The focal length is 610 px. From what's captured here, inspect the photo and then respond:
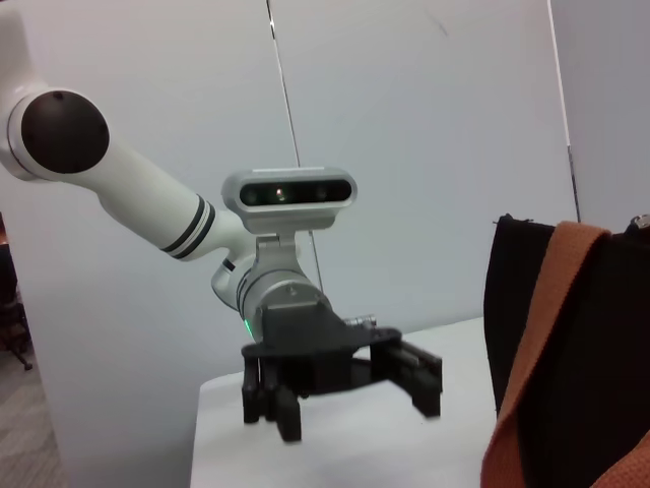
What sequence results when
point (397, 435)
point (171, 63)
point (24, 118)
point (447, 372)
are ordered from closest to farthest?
point (24, 118) → point (397, 435) → point (447, 372) → point (171, 63)

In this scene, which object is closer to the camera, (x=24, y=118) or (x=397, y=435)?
(x=24, y=118)

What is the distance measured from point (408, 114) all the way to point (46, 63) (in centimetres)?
49.1

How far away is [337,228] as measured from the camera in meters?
0.89

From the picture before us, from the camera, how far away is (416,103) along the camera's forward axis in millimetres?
891

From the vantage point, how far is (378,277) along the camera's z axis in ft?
2.98

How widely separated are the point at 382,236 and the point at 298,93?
23.7cm

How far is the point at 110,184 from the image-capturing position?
1.603ft

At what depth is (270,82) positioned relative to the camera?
853 mm

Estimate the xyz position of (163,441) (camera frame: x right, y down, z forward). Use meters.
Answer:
(-0.242, 0.282, 0.890)

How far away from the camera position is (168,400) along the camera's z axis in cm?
88.4

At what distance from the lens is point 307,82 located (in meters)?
0.86

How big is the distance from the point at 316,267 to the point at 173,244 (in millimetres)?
367

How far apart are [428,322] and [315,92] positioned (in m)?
0.38

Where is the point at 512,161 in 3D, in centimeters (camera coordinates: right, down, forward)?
(27.0, -12.6, 92.4)

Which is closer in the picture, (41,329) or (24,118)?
(24,118)

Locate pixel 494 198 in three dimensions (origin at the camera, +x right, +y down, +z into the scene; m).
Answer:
(0.243, -0.070, 0.925)

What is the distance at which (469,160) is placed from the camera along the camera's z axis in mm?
913

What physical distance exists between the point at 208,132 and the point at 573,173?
54.5 centimetres

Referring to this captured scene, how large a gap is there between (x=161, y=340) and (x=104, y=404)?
119 mm

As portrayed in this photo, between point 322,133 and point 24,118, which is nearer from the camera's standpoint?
point 24,118

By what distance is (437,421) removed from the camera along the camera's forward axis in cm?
58.6

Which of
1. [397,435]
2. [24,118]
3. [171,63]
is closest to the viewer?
[24,118]
